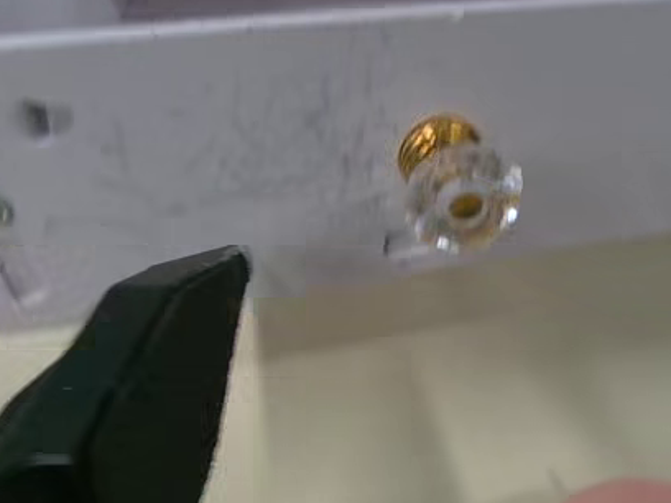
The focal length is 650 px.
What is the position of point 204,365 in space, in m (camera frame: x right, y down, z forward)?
(-0.016, 0.014, 0.083)

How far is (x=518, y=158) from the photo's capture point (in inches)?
4.58

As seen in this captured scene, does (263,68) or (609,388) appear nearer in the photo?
(263,68)

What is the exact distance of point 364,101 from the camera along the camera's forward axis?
0.351 ft

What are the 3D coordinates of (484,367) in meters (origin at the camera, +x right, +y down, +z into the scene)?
(0.042, 0.033, 0.182)

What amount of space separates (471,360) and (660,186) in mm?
79

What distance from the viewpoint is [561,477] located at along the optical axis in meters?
0.151

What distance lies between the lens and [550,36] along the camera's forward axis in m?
0.103

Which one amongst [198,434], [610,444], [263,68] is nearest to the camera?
[198,434]

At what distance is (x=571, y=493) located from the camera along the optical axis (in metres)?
0.148

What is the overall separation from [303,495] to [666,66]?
122 millimetres

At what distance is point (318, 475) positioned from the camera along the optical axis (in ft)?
0.527

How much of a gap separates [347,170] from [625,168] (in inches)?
2.18

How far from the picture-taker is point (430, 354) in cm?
18.9

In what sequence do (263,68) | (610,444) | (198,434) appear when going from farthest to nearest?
(610,444) → (263,68) → (198,434)

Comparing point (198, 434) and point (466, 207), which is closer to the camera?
point (198, 434)

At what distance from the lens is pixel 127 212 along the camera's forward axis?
0.114 meters

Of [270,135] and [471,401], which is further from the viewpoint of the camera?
[471,401]

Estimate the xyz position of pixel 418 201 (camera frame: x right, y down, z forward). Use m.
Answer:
(0.014, -0.009, 0.112)

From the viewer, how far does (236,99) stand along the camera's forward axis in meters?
0.104

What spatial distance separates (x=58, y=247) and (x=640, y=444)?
0.450 ft

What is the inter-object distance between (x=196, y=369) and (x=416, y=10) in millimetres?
63

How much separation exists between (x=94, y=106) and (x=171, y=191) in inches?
0.72
